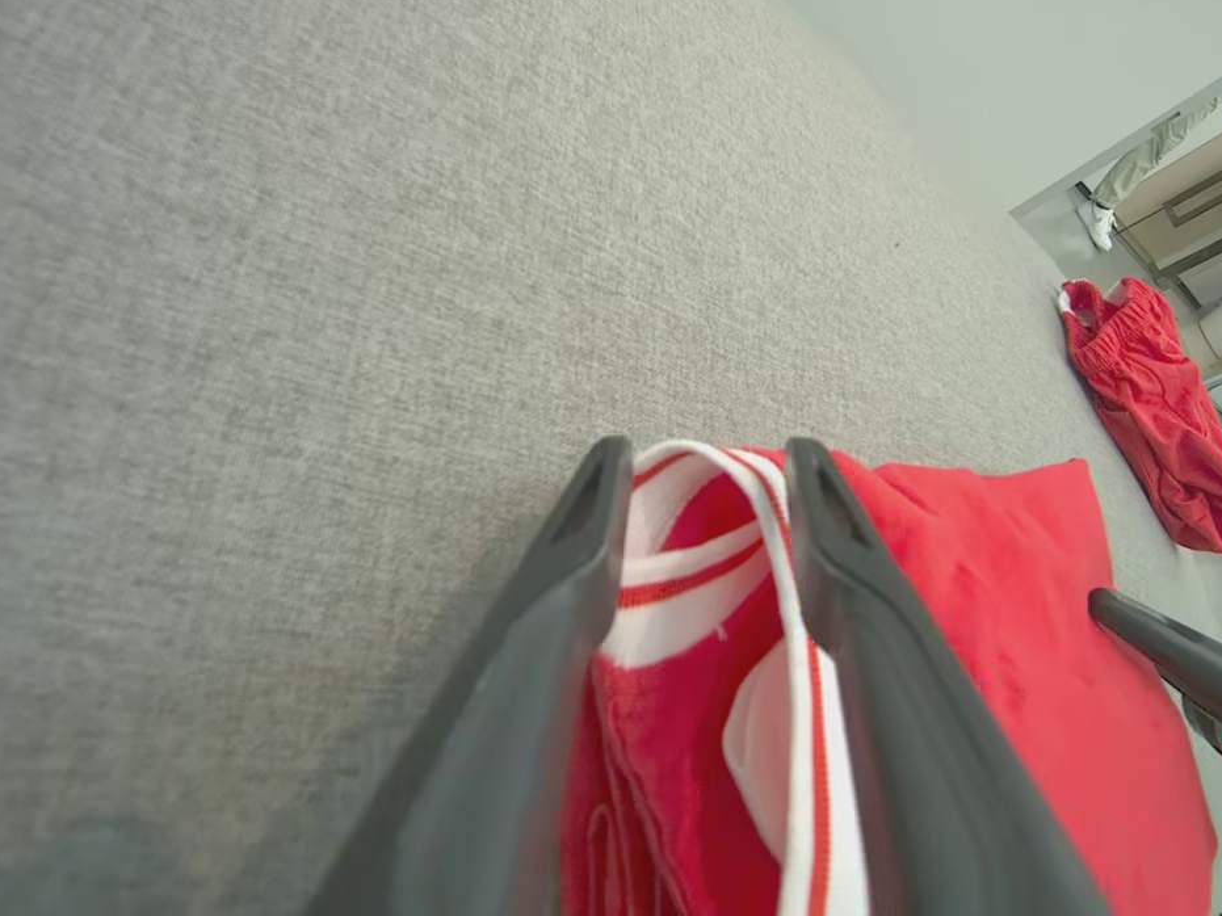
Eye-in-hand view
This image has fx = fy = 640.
<question>What depth does the camera see the red fabric at (1150, 395) at?
A: 71.7cm B: 37.2cm C: 10.0cm D: 19.3cm</question>
<answer>B</answer>
<question>How long is the red fabric at (1150, 395) physically?
A: 17.7cm B: 8.5cm</question>
<answer>A</answer>
